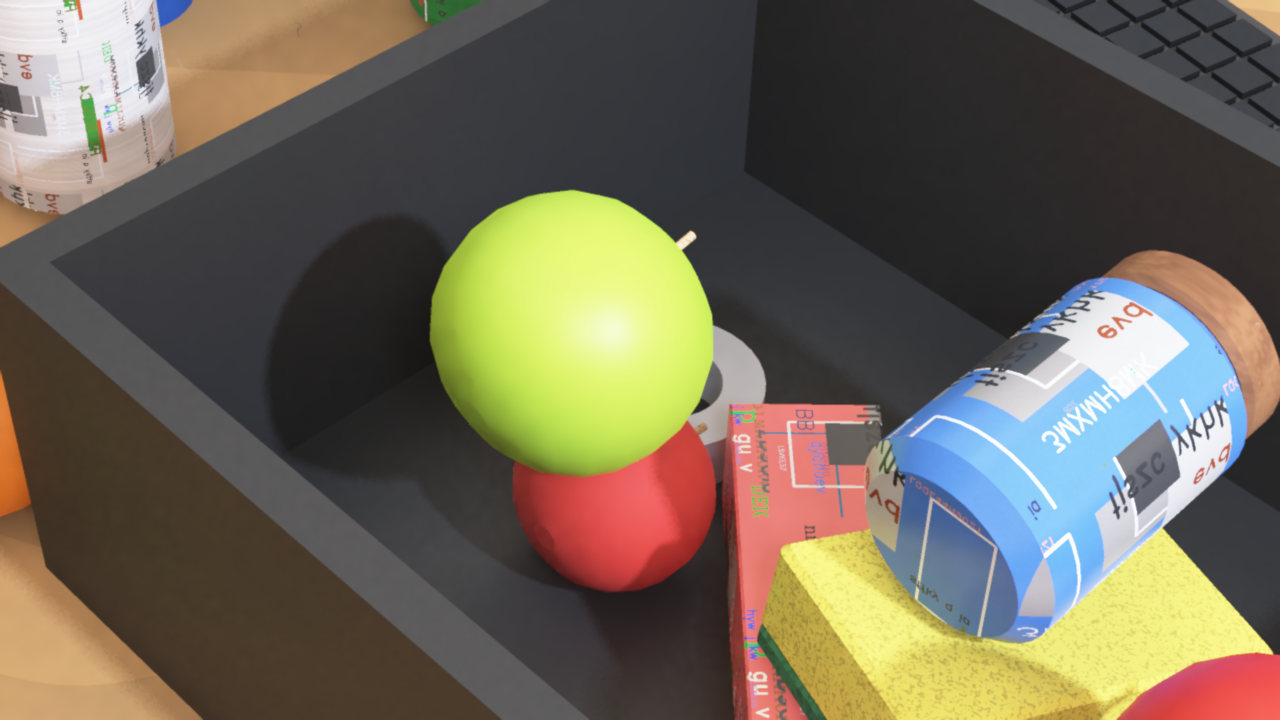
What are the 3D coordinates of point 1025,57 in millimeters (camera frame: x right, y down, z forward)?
(116, -91, 673)

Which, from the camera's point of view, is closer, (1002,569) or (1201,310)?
(1002,569)

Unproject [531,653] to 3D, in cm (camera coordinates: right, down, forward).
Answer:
(-3.1, 8.4, 63.7)

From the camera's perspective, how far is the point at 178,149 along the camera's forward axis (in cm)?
80.5

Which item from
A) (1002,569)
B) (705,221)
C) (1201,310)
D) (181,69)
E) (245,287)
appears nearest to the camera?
(1002,569)

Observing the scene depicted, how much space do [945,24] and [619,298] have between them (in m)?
0.187

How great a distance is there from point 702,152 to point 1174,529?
0.691 ft

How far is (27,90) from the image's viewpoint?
0.732 m

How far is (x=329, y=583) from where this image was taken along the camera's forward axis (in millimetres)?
508

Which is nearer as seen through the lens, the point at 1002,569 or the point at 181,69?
the point at 1002,569

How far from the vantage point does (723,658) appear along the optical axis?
2.094ft

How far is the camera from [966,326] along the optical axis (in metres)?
0.744

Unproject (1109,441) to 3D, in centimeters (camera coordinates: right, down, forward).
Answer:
(11.1, 1.9, 52.5)

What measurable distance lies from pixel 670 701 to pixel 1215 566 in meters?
0.173

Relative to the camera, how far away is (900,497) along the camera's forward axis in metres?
0.534

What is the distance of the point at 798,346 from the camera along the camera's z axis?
0.735 meters

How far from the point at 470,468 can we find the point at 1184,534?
220mm

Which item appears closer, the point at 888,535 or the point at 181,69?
the point at 888,535

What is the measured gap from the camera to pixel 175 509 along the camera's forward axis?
1.829 ft

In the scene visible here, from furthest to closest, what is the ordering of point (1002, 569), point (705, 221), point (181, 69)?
point (181, 69), point (705, 221), point (1002, 569)

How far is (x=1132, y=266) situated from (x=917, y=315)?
183 mm

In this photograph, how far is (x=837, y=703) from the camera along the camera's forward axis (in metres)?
0.554

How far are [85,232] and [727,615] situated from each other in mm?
212
